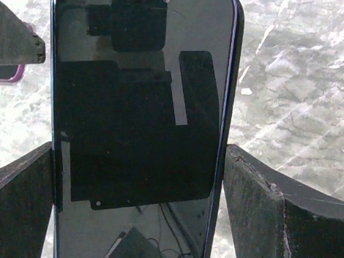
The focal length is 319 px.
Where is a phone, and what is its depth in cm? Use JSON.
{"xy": [143, 120], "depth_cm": 12.9}
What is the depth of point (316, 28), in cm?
26.0
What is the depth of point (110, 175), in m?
0.132
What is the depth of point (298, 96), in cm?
25.1
